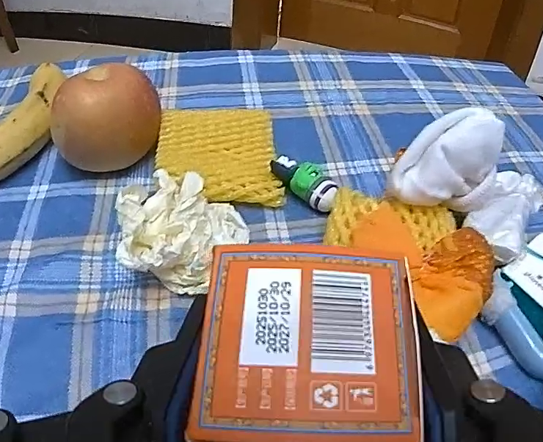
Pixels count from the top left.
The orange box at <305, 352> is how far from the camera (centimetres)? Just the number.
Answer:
8.2
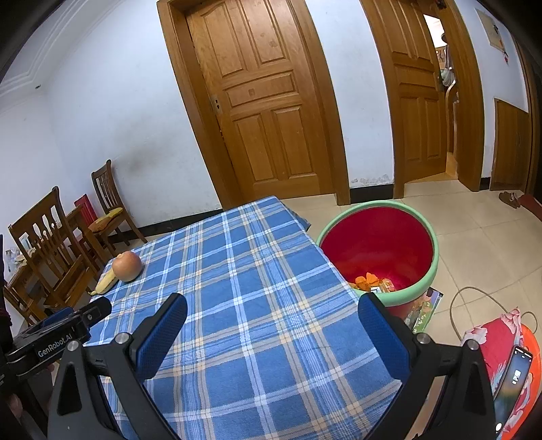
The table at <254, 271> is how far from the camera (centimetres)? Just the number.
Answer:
33.8
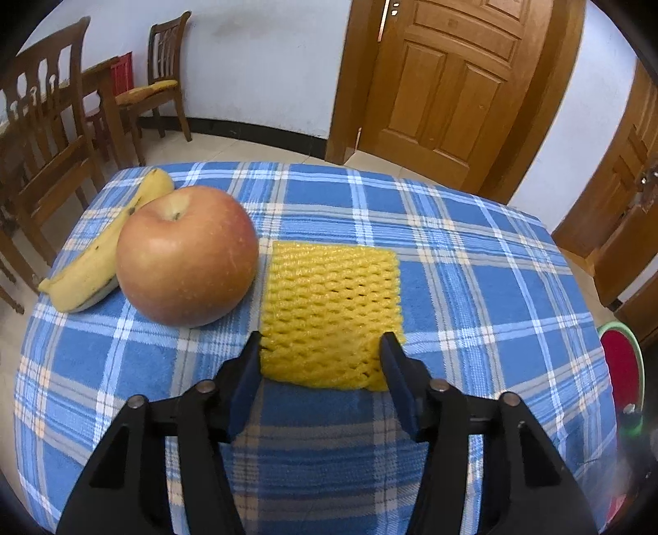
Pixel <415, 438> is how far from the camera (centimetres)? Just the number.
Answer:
6.4
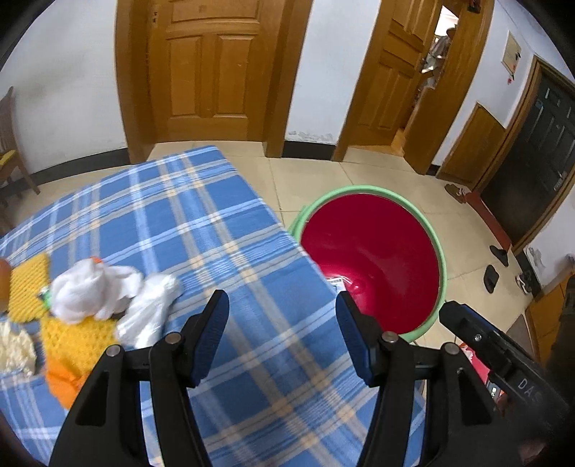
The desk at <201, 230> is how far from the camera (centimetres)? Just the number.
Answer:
22.7
